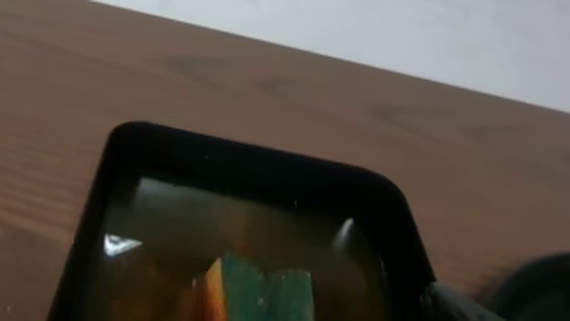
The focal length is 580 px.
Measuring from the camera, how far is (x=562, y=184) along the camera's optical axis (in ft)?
1.759

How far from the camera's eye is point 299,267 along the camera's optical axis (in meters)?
0.350

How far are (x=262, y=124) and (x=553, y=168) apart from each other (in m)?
0.272

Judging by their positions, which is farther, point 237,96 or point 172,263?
point 237,96

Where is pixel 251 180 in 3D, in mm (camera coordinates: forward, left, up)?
(379, 23, -13)

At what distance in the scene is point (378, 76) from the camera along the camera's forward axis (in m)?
0.613

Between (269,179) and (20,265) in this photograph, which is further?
(269,179)

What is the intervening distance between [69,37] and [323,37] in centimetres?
26.0

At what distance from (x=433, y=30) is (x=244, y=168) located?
1.065 feet

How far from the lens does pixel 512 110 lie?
64.2 centimetres

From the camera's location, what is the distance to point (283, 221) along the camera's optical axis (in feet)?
1.244

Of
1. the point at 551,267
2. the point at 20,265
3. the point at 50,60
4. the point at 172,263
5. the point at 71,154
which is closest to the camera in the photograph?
the point at 20,265

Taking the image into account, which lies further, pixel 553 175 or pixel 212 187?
pixel 553 175

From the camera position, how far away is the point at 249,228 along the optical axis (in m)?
0.364

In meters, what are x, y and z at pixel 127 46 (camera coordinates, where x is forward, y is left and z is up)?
(0.514, 0.147, 0.106)

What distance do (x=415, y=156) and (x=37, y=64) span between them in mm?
323

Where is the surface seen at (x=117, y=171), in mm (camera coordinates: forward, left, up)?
(358, 108, -8)

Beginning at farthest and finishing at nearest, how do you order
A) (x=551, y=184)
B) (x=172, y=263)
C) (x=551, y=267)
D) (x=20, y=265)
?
1. (x=551, y=184)
2. (x=551, y=267)
3. (x=172, y=263)
4. (x=20, y=265)

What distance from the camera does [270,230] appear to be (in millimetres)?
369

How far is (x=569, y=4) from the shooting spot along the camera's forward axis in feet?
1.972

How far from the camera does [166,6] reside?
1.879ft

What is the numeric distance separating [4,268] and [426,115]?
411mm

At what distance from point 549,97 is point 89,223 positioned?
54.2 centimetres
